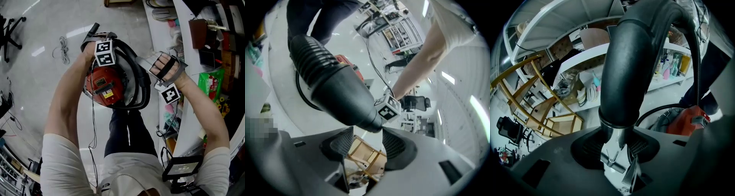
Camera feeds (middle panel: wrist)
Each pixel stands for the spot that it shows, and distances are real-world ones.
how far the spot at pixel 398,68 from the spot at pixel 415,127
320 centimeters
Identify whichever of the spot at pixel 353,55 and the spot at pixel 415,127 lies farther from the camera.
the spot at pixel 415,127
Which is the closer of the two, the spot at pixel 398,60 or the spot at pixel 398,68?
the spot at pixel 398,60
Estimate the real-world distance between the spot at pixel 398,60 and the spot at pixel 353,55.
131 centimeters
